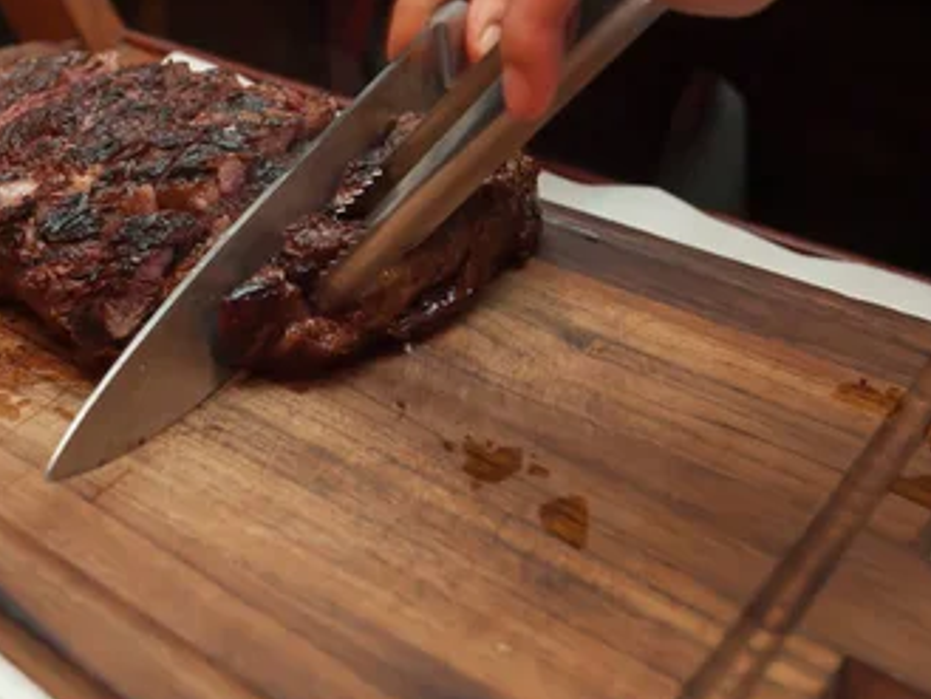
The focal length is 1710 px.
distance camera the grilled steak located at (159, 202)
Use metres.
About 0.600 m.

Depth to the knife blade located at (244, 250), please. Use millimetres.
About 555 mm.

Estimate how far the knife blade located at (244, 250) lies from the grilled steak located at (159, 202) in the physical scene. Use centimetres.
About 5.6 cm.

